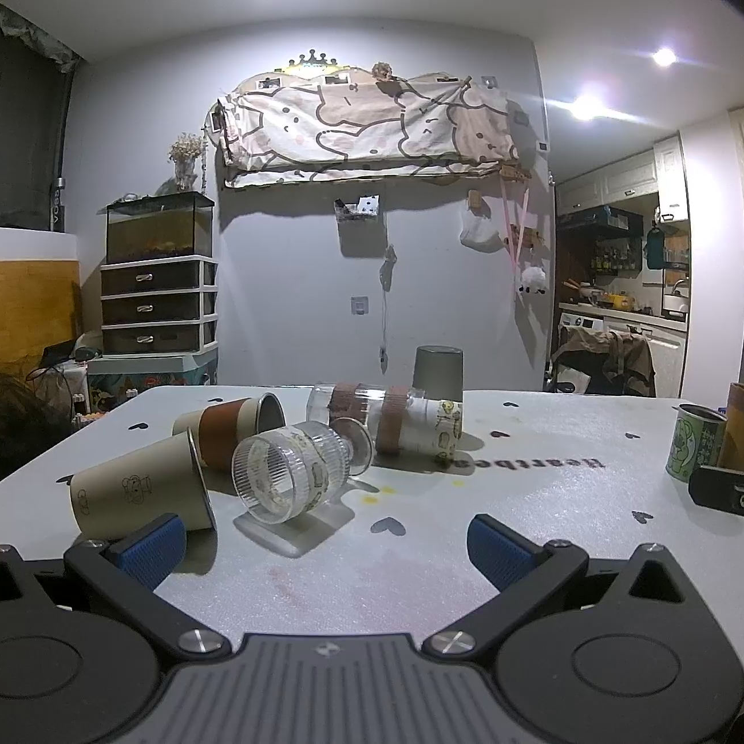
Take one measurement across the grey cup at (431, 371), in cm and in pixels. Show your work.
Real span ≈ 6.5 cm
Opposite edges: (413, 370), (463, 375)
Span in pixels = √((463 - 413)² + (375 - 370)²) = 50 px
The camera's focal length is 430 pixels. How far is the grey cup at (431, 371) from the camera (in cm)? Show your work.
Distance = focal length × real span / span in pixels = 430 × 6.5 / 50 = 55.9 cm
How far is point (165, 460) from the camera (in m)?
0.288
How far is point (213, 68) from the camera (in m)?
1.097
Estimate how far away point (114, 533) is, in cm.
27.5
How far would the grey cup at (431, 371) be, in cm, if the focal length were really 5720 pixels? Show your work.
Distance = focal length × real span / span in pixels = 5720 × 6.5 / 50 = 743.6 cm
